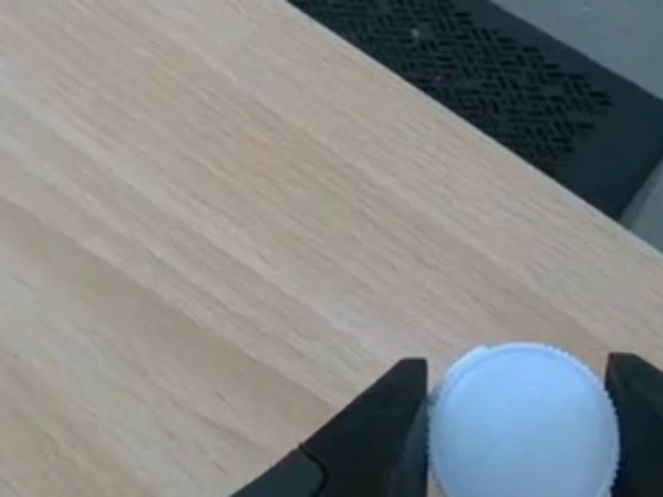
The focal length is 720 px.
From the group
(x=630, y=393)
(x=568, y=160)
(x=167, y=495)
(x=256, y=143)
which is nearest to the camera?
(x=630, y=393)

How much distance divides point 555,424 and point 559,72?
645 millimetres

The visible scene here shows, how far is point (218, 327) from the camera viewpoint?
7.26 inches

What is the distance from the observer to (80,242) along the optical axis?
0.656 ft

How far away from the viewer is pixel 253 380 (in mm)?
177

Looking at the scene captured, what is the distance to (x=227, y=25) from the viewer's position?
8.61 inches

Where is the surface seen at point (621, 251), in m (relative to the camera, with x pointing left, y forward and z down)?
(-0.073, 0.172, 0.001)

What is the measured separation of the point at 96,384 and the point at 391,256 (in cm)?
7.8

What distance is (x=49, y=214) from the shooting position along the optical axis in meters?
0.205

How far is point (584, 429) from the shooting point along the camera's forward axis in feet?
0.292

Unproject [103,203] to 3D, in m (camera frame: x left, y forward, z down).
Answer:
(0.059, 0.203, -0.012)

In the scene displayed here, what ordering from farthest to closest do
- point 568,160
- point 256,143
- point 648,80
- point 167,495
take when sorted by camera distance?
point 648,80, point 568,160, point 256,143, point 167,495

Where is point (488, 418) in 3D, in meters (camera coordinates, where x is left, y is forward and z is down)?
(-0.021, 0.092, 0.022)

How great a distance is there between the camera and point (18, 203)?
208 mm

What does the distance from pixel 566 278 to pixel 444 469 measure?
0.306 ft

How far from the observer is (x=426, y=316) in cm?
17.5

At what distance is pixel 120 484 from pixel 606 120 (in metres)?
0.588

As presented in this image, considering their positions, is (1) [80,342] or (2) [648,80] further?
(2) [648,80]

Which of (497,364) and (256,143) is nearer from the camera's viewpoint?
(497,364)

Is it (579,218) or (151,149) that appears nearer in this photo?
(579,218)

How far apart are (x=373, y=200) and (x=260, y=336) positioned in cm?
4.5

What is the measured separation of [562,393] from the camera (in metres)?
0.091
